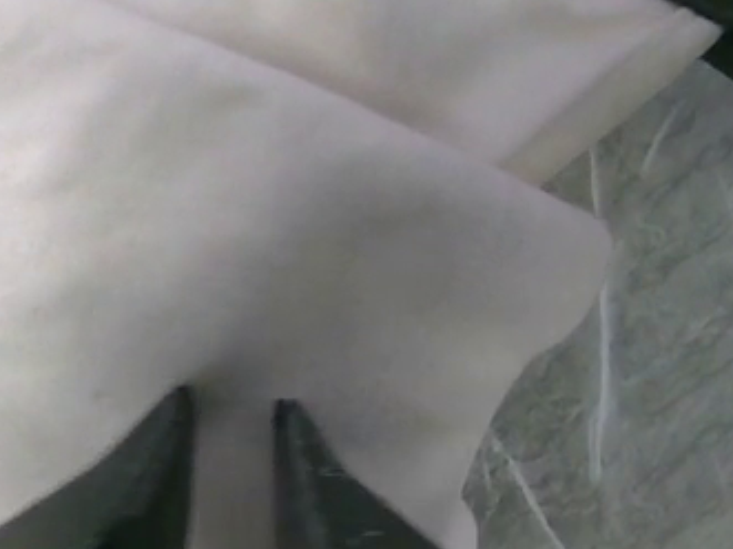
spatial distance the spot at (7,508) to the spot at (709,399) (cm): 17
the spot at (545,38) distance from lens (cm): 15
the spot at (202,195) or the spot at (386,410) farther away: spot at (386,410)
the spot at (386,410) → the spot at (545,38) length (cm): 7
